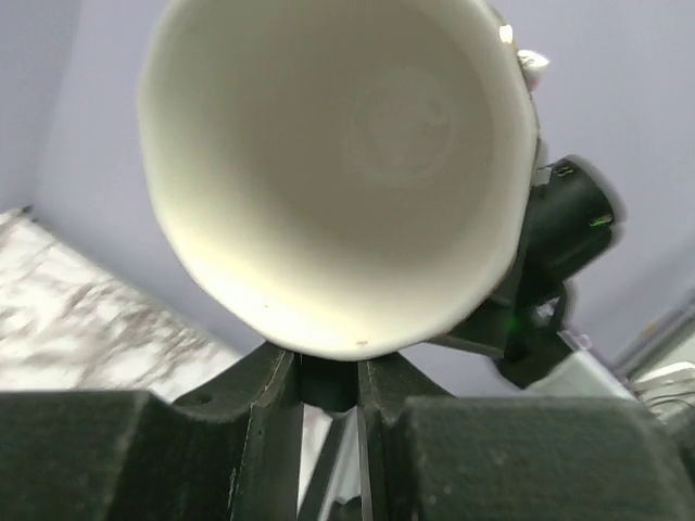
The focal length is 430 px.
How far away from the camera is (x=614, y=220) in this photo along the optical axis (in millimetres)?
261

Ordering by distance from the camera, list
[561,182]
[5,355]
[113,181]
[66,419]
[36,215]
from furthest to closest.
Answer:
[36,215] > [113,181] > [5,355] > [561,182] > [66,419]

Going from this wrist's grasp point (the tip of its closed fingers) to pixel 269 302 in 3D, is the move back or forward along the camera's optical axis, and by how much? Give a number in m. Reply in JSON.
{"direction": "back", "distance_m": 0.035}

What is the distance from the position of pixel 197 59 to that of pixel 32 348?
2.166 feet

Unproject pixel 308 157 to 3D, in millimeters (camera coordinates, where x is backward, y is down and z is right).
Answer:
(-137, -35, -13)

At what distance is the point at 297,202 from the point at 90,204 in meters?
0.823

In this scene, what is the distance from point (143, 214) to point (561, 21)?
732 mm

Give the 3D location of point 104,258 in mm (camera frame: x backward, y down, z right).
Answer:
(-813, -13, -473)

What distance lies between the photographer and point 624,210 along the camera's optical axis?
611 millimetres

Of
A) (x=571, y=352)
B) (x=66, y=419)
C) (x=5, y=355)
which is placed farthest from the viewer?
(x=5, y=355)

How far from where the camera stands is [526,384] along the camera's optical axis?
316 millimetres

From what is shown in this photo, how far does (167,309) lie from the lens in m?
0.794

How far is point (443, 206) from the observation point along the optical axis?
12.4 cm

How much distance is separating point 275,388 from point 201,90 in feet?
0.252

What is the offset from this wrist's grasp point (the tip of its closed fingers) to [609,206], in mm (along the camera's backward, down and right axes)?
(-107, -55, 164)

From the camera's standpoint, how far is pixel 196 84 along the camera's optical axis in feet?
0.348

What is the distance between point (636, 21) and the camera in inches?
20.64

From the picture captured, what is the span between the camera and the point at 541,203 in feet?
0.866

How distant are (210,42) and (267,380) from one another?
3.20 inches

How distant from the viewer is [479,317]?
7.32 inches

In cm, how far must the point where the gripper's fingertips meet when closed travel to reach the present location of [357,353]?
5.0

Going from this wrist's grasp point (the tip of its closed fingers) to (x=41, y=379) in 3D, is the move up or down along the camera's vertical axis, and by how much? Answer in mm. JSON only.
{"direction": "down", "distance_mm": 135}

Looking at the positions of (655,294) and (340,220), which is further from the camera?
(655,294)

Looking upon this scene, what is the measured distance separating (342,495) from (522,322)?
1.729ft

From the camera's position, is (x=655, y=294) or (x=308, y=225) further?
(x=655, y=294)

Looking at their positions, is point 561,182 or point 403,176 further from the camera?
point 561,182

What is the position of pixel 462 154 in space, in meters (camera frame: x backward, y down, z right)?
(-0.121, -0.032, 0.032)
